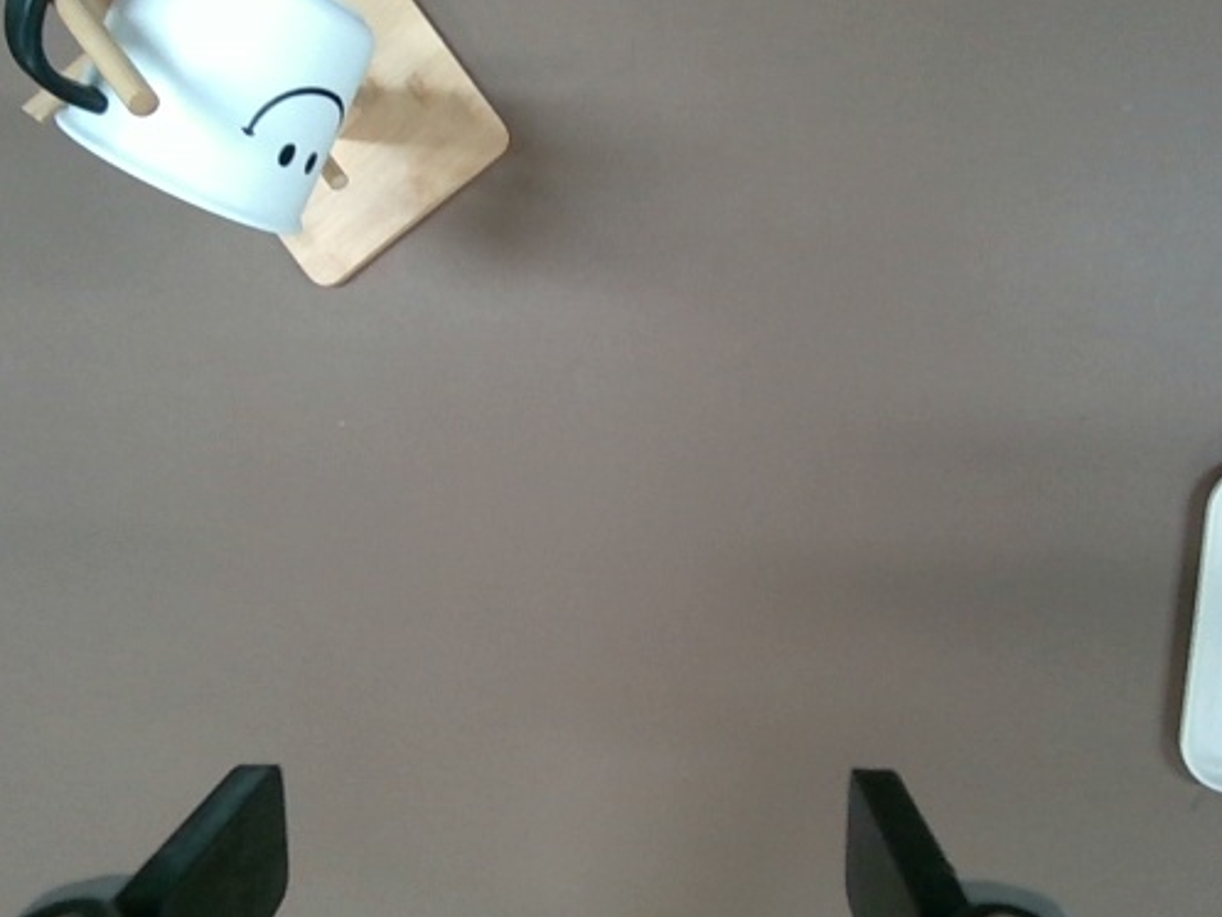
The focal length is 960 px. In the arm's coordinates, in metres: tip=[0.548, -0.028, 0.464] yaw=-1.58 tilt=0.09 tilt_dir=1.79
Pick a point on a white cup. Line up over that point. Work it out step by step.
White cup: at (252, 55)
Where the gripper would land: (674, 476)
Error right in the image ≈ -0.133 m
Error up in the image ≈ 0.188 m
Image right, in the arm's axes = (cos(yaw), sin(yaw)) = (cos(-1.58), sin(-1.58)) = (-0.009, -1.000)
Image up, in the arm's axes = (-sin(yaw), cos(yaw)) = (1.000, -0.009)
Move = error right * image right + error up * image up = -0.133 * (-0.009, -1.000) + 0.188 * (1.000, -0.009) = (0.189, 0.131) m
Goal = tip + move = (0.548, -0.028) + (0.189, 0.131) = (0.737, 0.103) m
Distance to move = sqrt(0.189^2 + 0.131^2) = 0.230 m
Lined up to begin with (within 0.02 m)? 0.230 >= 0.02, so no
